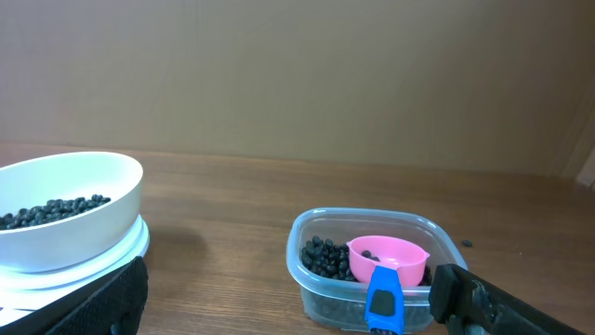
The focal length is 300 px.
**Determine the axial distance between the fingertips and the tub at column 311, row 293.**
12.5 cm

**Say the move that gets the fingers lined up with the tub at column 311, row 293.**
Right 1.5 cm, then down 14.2 cm

